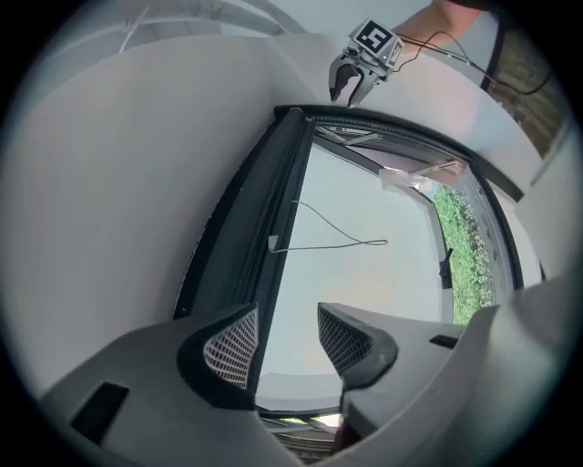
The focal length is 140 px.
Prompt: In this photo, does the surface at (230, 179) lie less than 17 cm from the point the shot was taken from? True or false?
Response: false

